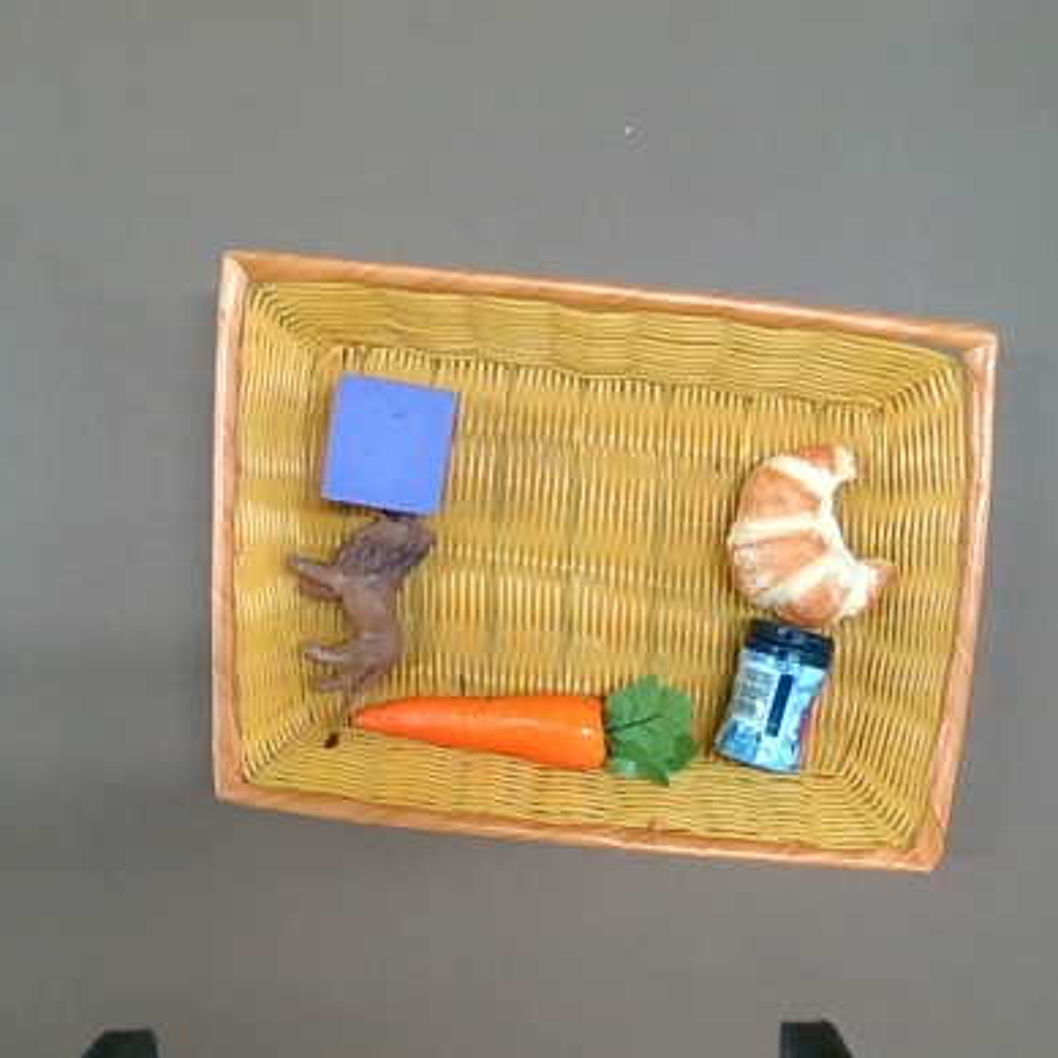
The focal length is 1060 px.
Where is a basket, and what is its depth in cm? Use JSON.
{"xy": [621, 409], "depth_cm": 58.4}
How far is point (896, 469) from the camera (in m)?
0.58
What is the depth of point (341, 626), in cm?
60.2
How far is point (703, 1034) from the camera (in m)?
0.64
